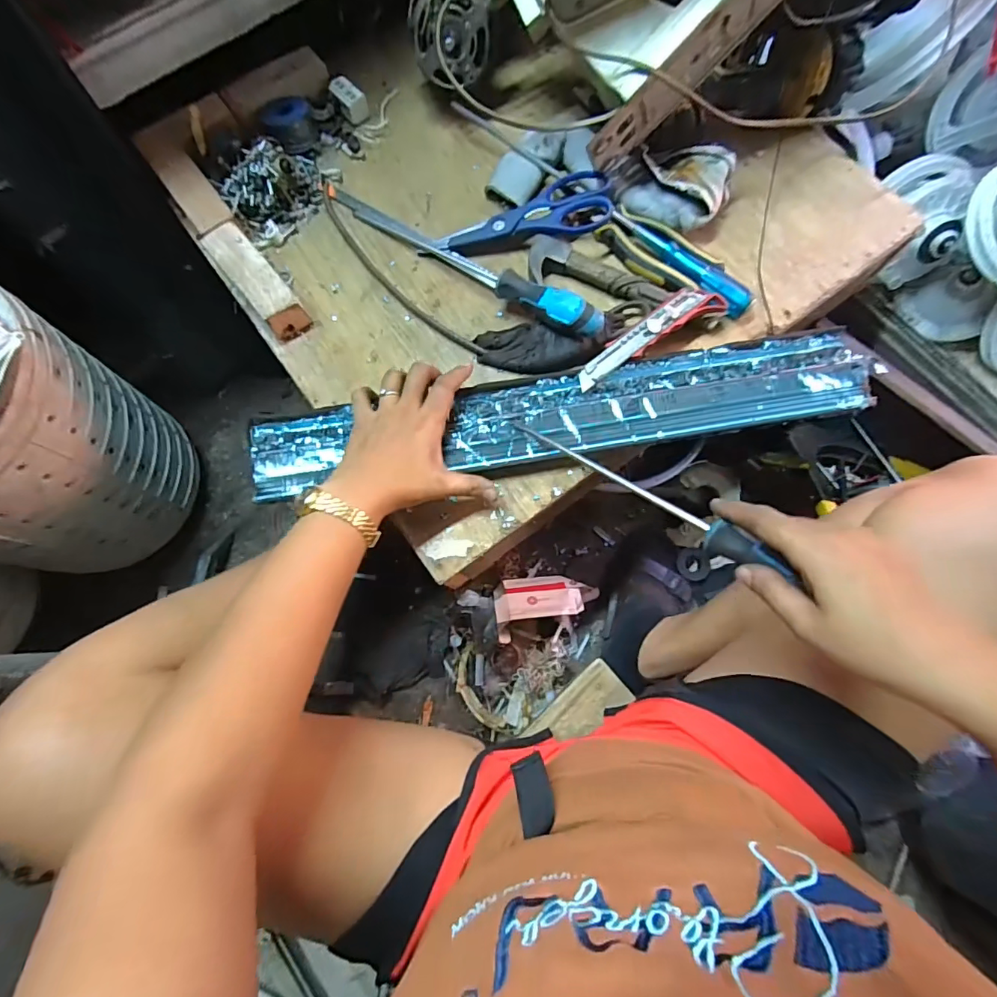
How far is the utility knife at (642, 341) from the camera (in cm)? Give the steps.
Edge pixels: (577, 376), (719, 295)
Actual span across the line of sight ≈ 15.5 cm
Span in the image = sqrt((719 - 577)^2 + (376 - 295)^2) = 163 px
Focal length ≈ 490 px
Distance = focal length * actual span / span in the image = 490 * 15.5 / 163 = 46.6 cm
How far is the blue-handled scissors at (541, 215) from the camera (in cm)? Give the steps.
Edge pixels: (441, 247), (603, 176)
Actual span across the line of sight ≈ 18.1 cm
Span in the image = sqrt((603 - 441)^2 + (247 - 176)^2) = 177 px
Distance = focal length * actual span / span in the image = 490 * 18.1 / 177 = 50.1 cm
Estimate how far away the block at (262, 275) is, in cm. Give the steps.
Edge pixels: (210, 231), (299, 337)
Actual span across the line of sight ≈ 14.1 cm
Span in the image = sqrt((299 - 210)^2 + (337 - 231)^2) = 138 px
Distance = focal length * actual span / span in the image = 490 * 14.1 / 138 = 50.1 cm
